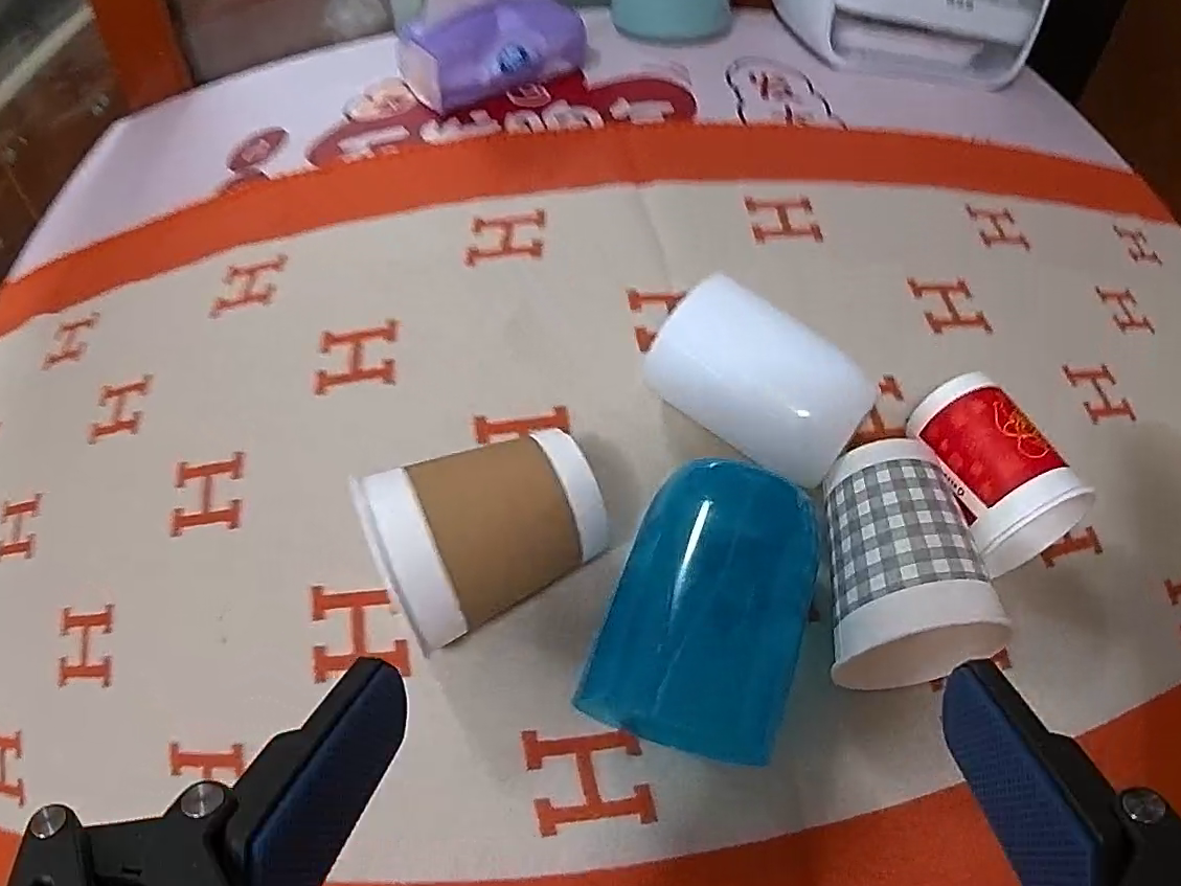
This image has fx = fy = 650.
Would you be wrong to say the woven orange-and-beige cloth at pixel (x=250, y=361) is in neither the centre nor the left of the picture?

yes

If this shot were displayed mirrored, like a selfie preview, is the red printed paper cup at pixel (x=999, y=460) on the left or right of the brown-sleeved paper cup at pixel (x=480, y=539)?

left

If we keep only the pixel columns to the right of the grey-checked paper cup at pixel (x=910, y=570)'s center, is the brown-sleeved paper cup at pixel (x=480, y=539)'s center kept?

no

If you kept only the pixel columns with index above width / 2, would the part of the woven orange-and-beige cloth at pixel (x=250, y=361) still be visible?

no

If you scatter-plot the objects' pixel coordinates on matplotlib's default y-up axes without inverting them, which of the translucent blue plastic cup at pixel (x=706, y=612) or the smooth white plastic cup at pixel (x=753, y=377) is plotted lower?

the smooth white plastic cup

